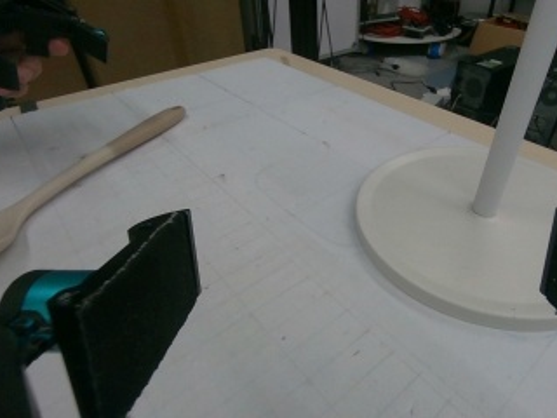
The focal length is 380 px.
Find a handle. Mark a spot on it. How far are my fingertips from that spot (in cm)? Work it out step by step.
Where the fingertips would meet: at (358, 237), depth ≈ 11.2 cm
Handle: at (166, 119), depth ≈ 44.0 cm
Ahead = object depth - fingertip depth = 44.0 - 11.2 = 32.8 cm
Right of the fingertips ≈ -19.7 cm
Down from the fingertips ≈ -11.4 cm
Straight-line distance = sqrt(ahead^2 + right^2 + down^2) = sqrt(32.8^2 + (-19.7)^2 + (-11.4)^2) = 39.9 cm
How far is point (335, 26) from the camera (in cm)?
283.0
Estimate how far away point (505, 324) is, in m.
0.222
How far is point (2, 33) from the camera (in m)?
0.329
